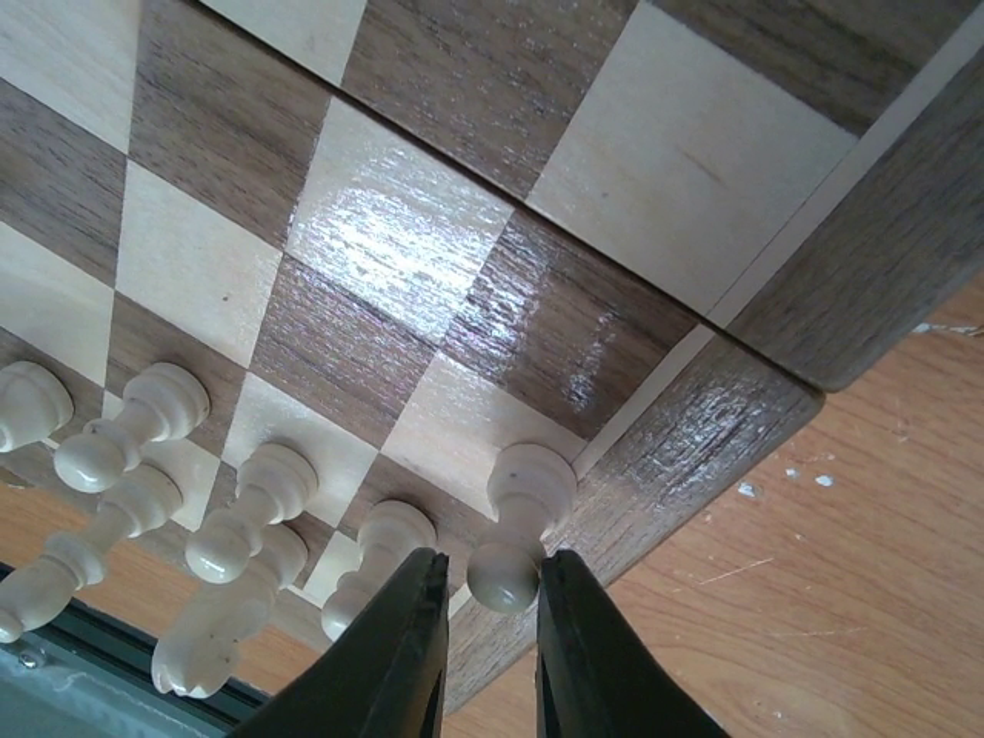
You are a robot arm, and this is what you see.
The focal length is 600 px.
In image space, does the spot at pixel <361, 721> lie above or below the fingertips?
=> below
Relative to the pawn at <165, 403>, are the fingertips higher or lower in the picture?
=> lower
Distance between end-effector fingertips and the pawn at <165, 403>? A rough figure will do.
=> roughly 7 centimeters
